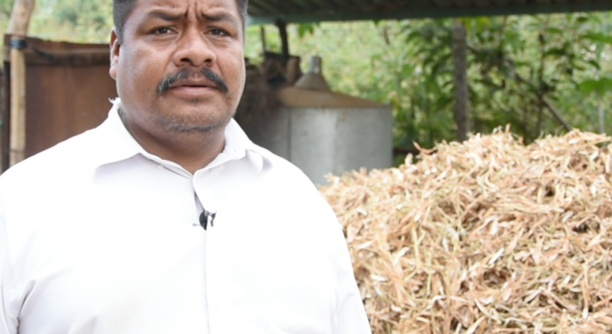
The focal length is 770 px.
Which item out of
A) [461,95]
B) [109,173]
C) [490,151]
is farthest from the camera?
[461,95]

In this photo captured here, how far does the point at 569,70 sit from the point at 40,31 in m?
10.5

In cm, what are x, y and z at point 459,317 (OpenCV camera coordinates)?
(56, 55, 281)

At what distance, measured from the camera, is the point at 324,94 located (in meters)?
6.83

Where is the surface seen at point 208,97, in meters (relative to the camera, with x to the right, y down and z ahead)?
(-0.20, -0.14, 1.57)

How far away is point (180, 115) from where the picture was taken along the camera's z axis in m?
1.55

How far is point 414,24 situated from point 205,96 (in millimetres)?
9487

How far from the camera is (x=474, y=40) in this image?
10.4m

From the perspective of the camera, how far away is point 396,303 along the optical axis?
116 inches

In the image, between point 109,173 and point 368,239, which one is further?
point 368,239

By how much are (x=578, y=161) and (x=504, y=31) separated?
7.00 meters

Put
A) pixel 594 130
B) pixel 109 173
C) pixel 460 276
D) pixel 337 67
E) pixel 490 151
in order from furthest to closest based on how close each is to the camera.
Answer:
pixel 337 67, pixel 594 130, pixel 490 151, pixel 460 276, pixel 109 173

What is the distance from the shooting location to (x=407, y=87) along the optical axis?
1069 centimetres

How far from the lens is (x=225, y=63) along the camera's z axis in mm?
1611

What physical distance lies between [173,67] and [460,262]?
1796 mm

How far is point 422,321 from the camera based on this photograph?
2839mm

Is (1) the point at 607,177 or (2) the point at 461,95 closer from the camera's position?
(1) the point at 607,177

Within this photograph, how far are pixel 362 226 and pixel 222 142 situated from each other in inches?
74.5

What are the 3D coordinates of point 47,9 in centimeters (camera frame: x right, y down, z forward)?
(-689, -421, 2039)

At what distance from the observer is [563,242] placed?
2.96 meters

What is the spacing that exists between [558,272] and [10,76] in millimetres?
3786

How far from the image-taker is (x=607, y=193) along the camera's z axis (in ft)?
10.4

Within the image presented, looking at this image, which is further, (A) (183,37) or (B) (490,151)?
(B) (490,151)
